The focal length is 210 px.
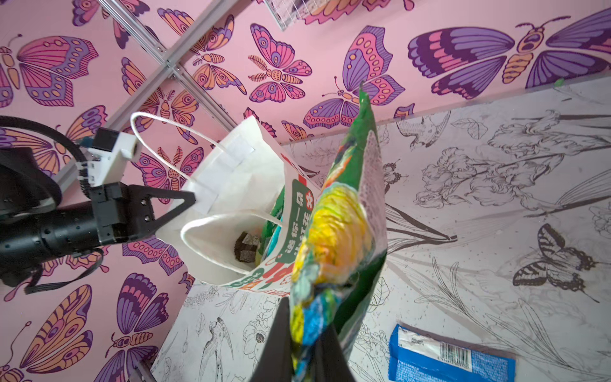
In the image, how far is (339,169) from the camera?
0.098 metres

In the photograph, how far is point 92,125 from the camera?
547 mm

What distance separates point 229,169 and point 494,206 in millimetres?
418

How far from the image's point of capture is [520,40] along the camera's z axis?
0.372 metres

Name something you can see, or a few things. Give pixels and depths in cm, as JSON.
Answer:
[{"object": "small dark wrapper", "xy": [246, 247], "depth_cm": 41.4}]

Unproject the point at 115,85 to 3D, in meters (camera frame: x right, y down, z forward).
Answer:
(-0.501, -0.258, 0.586)

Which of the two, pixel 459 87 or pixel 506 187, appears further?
pixel 459 87

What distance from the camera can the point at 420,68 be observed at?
0.462 meters

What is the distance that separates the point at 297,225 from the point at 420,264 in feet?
0.773

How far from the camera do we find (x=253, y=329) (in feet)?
1.493

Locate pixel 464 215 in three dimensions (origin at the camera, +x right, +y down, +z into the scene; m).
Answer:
(0.268, 0.045, 0.350)

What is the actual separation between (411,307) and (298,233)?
0.223 m

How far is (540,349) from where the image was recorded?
0.241m

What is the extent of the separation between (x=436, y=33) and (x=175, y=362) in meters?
0.888

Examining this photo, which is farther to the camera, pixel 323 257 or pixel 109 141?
pixel 109 141

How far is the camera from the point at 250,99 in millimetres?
712

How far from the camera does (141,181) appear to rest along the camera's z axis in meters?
0.622
